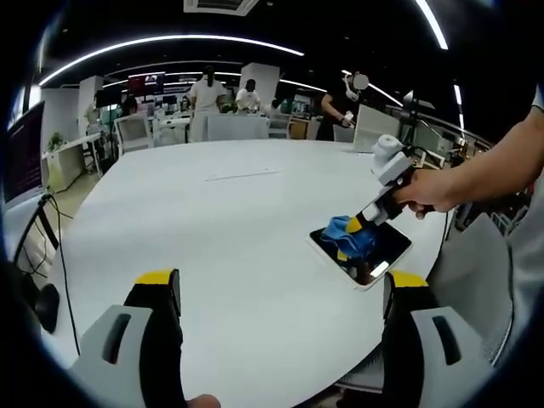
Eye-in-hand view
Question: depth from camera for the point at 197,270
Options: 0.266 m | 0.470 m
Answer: 0.266 m

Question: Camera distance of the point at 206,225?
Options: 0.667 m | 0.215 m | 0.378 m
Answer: 0.378 m

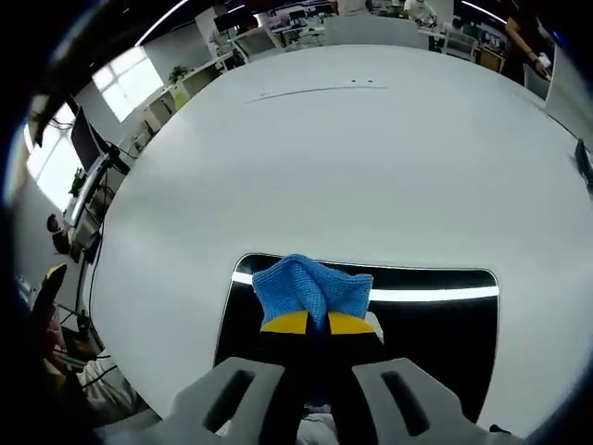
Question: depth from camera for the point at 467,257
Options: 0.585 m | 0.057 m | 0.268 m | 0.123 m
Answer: 0.123 m

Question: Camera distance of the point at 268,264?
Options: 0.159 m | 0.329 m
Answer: 0.159 m

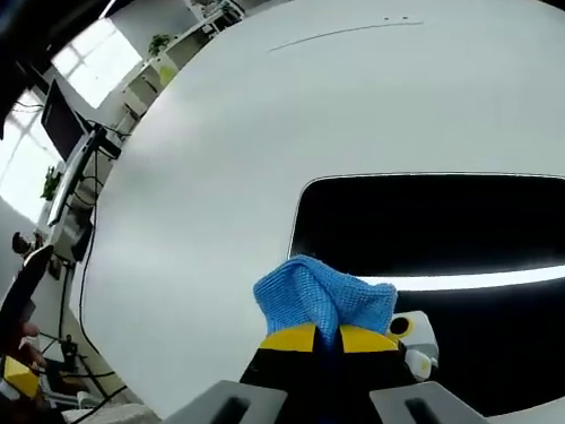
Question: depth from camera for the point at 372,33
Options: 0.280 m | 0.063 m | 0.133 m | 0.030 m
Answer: 0.280 m

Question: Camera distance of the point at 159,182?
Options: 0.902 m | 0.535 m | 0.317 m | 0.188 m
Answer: 0.317 m

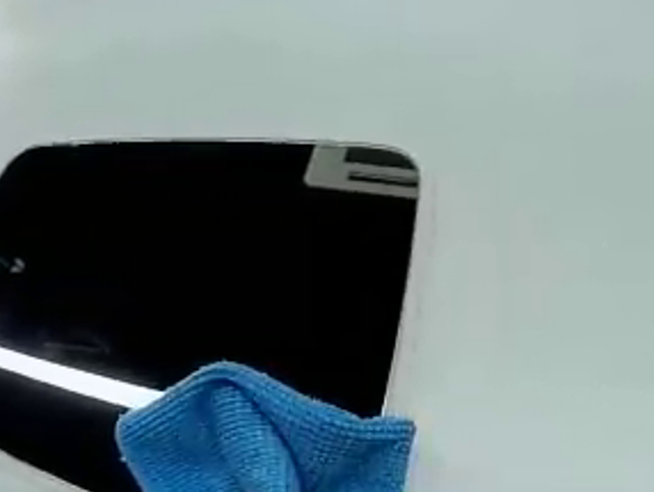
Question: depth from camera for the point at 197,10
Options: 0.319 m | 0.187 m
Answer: 0.319 m

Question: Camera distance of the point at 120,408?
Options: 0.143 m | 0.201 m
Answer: 0.143 m

